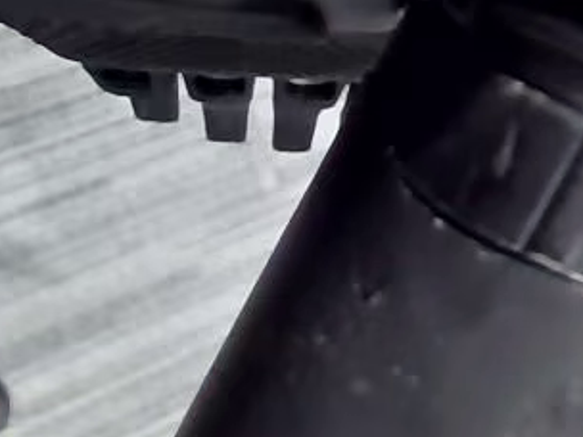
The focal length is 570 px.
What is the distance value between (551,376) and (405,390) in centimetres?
1.6

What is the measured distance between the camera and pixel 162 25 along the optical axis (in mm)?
68

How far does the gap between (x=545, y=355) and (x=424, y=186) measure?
2.3 cm

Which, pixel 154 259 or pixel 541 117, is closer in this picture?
pixel 541 117

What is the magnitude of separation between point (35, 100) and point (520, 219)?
1.834 feet

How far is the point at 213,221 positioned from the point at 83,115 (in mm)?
170

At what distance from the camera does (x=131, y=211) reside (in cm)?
59.0

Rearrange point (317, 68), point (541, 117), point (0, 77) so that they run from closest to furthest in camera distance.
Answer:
point (541, 117) < point (317, 68) < point (0, 77)

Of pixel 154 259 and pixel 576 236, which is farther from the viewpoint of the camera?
pixel 154 259

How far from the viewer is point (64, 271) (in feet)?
1.90

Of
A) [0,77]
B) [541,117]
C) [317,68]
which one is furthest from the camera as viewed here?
[0,77]

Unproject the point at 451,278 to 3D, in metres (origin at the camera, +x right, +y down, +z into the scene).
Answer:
(0.017, 0.007, 0.063)

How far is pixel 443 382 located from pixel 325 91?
6.9 cm

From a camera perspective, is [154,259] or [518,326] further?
[154,259]

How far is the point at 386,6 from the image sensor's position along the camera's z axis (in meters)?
0.06

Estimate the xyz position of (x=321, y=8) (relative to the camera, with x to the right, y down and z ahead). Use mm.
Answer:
(3, -23, 62)

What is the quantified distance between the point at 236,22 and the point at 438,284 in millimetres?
37

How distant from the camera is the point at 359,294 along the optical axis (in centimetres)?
6.5

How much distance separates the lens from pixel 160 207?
598 mm

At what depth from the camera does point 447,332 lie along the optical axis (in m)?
0.06

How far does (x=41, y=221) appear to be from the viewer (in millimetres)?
562

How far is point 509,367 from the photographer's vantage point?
6.3cm

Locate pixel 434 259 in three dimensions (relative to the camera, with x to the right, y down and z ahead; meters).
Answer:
(0.016, 0.005, 0.063)
